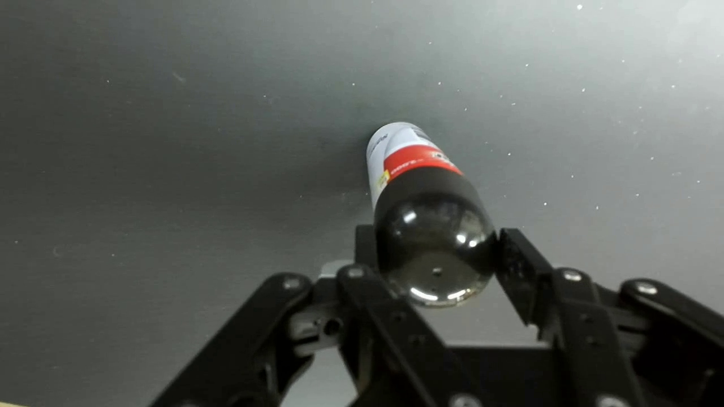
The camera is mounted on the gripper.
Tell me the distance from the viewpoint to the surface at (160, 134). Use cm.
32.3
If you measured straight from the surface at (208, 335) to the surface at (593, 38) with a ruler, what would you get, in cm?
40.9
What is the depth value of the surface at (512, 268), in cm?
15.0
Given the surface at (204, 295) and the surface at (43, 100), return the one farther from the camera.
surface at (204, 295)
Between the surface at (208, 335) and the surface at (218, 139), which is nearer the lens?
surface at (218, 139)
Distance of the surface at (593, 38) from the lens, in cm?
30.8
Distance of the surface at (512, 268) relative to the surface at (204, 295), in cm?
30.5
